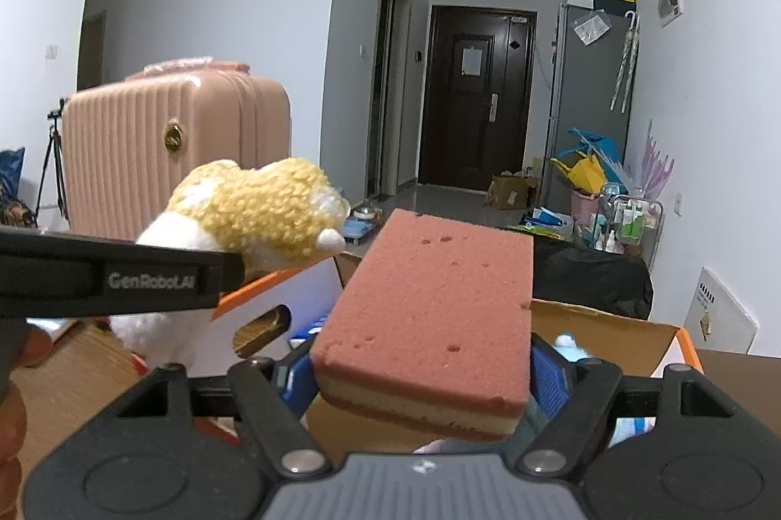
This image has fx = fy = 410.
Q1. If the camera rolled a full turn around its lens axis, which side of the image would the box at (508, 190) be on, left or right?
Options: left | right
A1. right

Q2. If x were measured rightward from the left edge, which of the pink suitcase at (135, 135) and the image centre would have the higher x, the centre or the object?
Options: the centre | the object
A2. the centre

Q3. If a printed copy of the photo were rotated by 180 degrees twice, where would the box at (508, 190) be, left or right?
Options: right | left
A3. right

